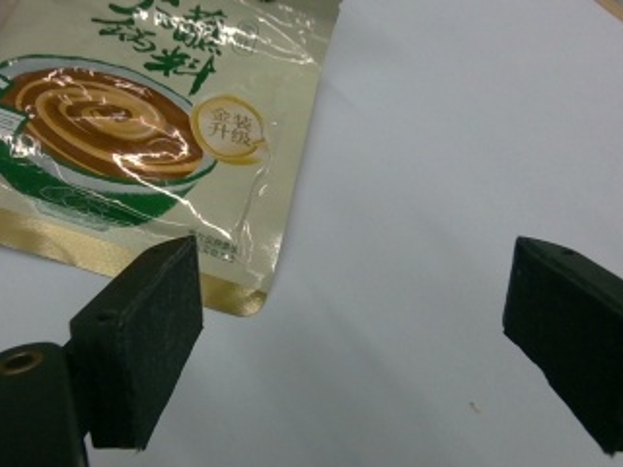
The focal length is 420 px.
Judging by eye, pixel 596,339 is 7.2 centimeters from the camera.
In this photo, of pixel 28,168 and pixel 125,47, the one closer to the camera is pixel 28,168.
The camera sees pixel 588,135 at a depth of 23.4 centimeters.
